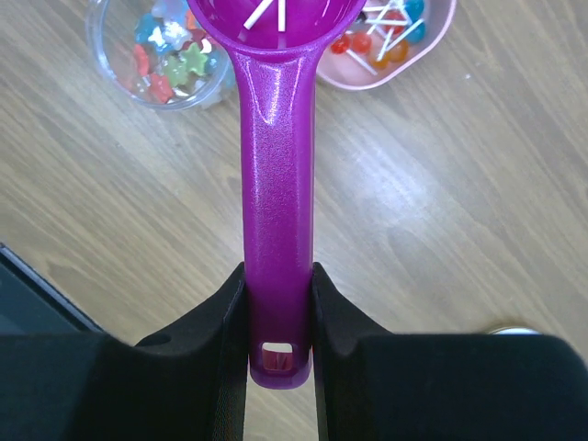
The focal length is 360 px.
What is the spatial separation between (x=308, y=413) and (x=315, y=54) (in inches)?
13.76

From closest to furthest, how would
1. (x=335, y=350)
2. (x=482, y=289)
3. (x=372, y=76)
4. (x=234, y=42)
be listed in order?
(x=335, y=350) < (x=234, y=42) < (x=372, y=76) < (x=482, y=289)

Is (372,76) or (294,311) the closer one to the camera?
(294,311)

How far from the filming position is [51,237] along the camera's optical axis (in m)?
0.307

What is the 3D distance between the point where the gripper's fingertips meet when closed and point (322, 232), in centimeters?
16.0

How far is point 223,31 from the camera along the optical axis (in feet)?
0.330

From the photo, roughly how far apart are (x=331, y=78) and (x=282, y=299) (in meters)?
0.205

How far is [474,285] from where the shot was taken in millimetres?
319

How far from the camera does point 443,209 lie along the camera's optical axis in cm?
30.1

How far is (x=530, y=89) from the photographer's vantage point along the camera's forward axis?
0.275 metres

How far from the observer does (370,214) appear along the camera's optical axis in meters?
0.302

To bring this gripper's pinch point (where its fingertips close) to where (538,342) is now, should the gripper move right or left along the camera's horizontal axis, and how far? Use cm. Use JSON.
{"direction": "right", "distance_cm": 2.9}

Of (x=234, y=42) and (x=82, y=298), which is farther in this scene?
(x=82, y=298)

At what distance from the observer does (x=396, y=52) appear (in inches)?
10.09

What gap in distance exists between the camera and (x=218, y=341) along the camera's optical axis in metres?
0.076

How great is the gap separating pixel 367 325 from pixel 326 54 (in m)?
0.238

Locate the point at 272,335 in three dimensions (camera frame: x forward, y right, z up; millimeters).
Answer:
(120, -8, -38)

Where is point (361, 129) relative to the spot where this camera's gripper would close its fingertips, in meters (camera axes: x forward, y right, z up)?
(0.134, 0.057, 0.093)

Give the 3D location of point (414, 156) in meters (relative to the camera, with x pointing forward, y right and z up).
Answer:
(0.289, 0.095, 0.053)

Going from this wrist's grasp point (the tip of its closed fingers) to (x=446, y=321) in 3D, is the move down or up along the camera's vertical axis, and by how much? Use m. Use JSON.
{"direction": "down", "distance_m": 0.071}

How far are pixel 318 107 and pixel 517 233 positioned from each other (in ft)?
0.658

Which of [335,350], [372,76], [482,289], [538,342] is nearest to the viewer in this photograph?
[538,342]

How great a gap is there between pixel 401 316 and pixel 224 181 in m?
0.197

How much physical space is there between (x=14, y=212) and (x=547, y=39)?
17.56 inches

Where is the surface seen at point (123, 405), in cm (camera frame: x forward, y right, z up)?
(4.2, -2.0, -2.2)

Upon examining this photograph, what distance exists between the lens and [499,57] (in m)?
0.269

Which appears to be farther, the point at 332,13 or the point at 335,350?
the point at 332,13
